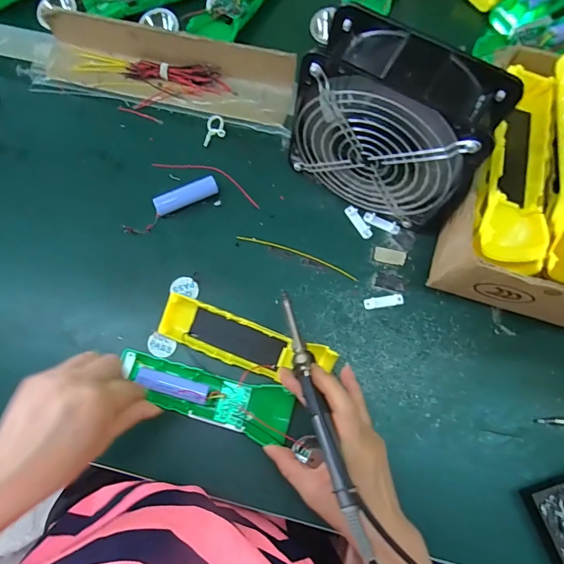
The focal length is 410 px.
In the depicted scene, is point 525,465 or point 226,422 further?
point 525,465

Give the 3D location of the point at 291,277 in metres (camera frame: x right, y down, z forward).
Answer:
(0.008, -0.003, 0.413)

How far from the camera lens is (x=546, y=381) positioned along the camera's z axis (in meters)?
0.40

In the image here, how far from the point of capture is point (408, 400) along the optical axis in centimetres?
38.4

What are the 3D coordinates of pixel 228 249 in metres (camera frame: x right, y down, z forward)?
(-0.056, -0.032, 0.418)

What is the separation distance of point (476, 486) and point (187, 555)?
278mm

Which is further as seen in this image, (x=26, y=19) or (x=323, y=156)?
(x=26, y=19)

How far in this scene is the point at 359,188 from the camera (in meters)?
0.41

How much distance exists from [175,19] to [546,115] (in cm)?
38.8

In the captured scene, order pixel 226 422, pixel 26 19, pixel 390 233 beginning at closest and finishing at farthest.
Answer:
1. pixel 226 422
2. pixel 390 233
3. pixel 26 19

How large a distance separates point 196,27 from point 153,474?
0.49 metres

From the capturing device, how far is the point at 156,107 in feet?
1.52

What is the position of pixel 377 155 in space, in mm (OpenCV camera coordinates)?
(77, -102, 359)

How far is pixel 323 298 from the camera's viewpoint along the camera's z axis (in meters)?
0.41

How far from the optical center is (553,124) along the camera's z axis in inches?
15.18

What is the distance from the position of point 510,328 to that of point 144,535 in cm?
36.8

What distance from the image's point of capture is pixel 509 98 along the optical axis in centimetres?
32.1

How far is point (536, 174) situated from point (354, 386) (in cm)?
23.1

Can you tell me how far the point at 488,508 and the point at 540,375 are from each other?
0.13m

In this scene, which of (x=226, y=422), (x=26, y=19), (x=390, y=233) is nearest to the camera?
(x=226, y=422)

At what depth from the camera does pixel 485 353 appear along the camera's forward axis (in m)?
0.40

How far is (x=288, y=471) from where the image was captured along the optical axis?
318 mm
